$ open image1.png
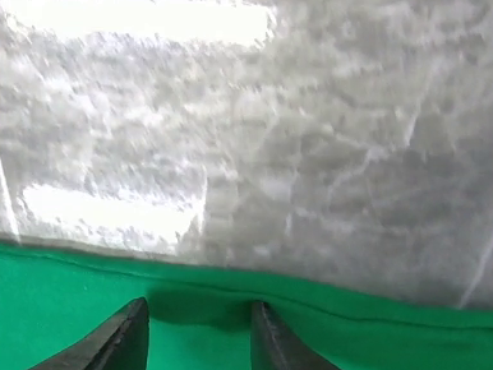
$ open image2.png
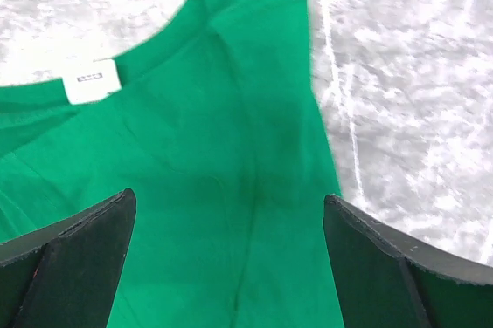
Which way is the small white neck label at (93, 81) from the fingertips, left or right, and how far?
Left by 87 mm.

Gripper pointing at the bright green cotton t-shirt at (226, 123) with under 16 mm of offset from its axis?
No.

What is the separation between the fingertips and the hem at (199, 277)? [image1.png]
10 mm.

